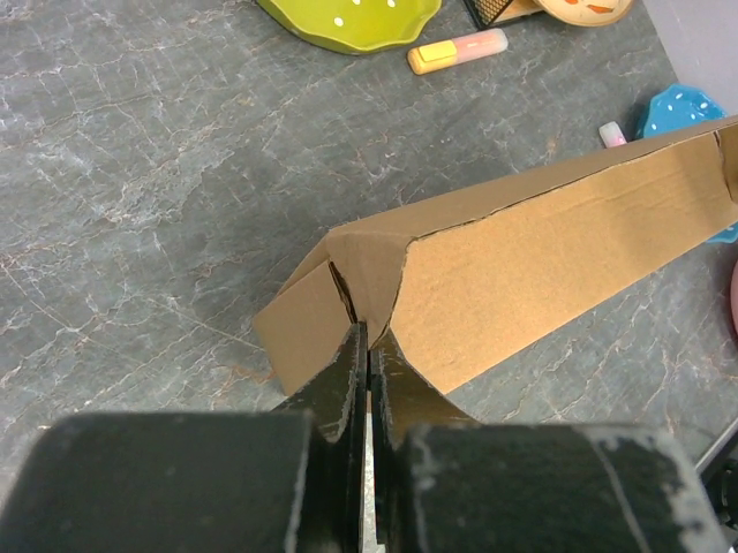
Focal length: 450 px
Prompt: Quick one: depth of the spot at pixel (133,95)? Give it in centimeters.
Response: 31.0 centimeters

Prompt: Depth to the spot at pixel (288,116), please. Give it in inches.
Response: 13.9 inches

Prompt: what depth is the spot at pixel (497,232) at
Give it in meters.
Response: 0.177 meters

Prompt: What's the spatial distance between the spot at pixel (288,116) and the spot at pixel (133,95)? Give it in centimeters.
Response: 10.9 centimeters

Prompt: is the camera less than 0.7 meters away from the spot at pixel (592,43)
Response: Yes

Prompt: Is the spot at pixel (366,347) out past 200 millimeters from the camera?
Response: No

